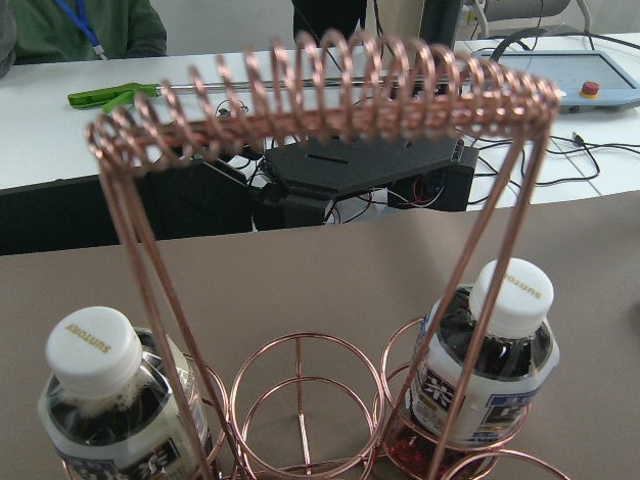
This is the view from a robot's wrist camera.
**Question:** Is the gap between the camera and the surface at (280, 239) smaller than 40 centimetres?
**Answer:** Nope.

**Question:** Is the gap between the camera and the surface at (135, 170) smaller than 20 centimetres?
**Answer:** Yep.

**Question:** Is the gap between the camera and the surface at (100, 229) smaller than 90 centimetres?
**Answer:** Yep.

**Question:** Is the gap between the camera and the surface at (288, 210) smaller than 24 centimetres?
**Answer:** Nope.

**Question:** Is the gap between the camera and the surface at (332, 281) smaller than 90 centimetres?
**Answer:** Yep.

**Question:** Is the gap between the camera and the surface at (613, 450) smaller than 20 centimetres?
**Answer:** Nope.

